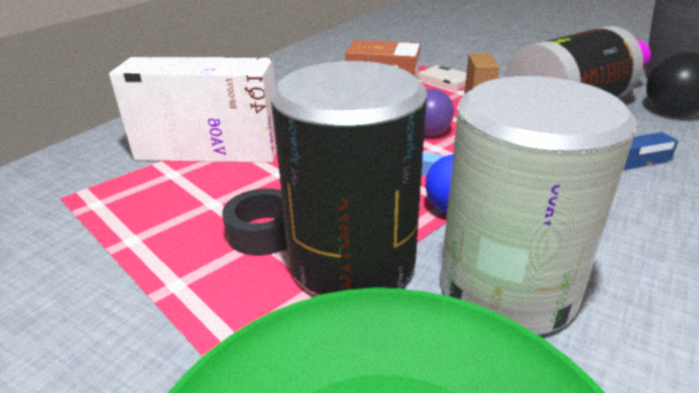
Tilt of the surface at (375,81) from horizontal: 0°
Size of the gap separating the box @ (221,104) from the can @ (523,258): 172 millimeters
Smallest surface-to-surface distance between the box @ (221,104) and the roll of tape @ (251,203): 69 millimeters
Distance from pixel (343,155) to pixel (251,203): 129 millimeters
